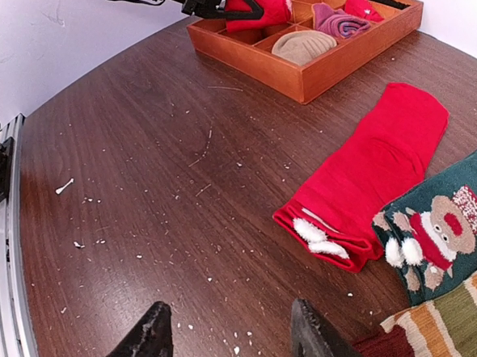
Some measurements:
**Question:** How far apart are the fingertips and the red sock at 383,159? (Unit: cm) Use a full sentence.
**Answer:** Distance from the claw tips to the red sock at 383,159 is estimated at 19.8cm.

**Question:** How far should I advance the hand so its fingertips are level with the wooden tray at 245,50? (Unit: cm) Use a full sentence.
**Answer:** Along the tool axis, the wooden tray at 245,50 sits beyond the tool tip by 30.1cm.

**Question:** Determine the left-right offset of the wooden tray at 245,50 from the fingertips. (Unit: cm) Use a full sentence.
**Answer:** The side-to-side move that centers the gripper on the wooden tray at 245,50 is 2.2cm right.

